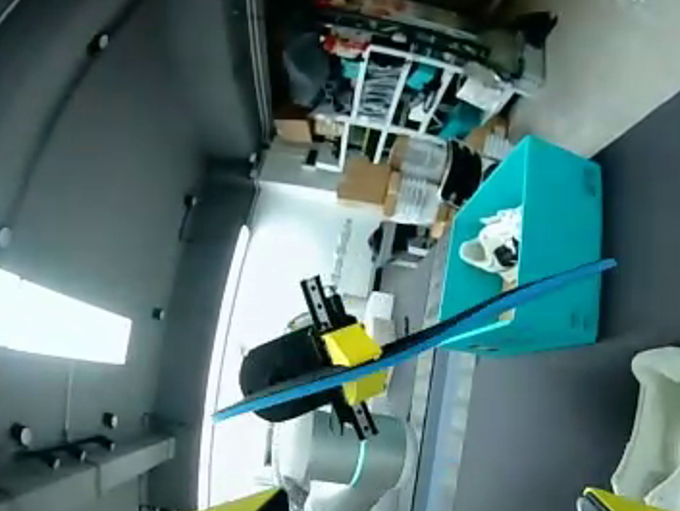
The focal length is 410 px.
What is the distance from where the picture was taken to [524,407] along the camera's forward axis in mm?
619

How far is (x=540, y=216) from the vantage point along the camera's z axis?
1.672ft

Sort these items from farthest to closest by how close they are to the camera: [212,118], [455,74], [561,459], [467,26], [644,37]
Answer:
1. [212,118]
2. [455,74]
3. [467,26]
4. [644,37]
5. [561,459]

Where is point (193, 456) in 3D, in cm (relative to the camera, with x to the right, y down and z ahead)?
(-196.0, 232.5, 440.7)

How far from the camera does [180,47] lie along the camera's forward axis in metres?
3.307

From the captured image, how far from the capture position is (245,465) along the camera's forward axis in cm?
439.5

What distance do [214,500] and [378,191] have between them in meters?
4.156

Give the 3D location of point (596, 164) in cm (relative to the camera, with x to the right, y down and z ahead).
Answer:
(39.5, -16.8, 55.2)

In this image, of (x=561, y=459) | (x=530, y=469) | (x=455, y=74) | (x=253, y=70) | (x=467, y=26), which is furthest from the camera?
(x=253, y=70)

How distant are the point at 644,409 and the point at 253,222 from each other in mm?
5252

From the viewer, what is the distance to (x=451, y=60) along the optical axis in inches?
118.69

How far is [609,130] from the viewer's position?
5.652 ft

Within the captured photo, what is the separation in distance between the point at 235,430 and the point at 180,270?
6.945ft

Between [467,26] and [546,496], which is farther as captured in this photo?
[467,26]

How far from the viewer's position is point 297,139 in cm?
515.0

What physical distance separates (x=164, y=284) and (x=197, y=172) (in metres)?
1.473

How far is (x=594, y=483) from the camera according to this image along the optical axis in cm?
37.5

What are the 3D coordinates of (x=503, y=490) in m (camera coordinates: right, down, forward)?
(0.290, 0.428, 0.606)

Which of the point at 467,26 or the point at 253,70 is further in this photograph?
the point at 253,70

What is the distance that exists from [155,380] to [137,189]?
237.3cm

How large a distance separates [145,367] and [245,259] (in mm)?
1832

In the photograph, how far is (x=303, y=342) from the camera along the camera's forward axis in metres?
0.326

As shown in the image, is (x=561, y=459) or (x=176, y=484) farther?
(x=176, y=484)
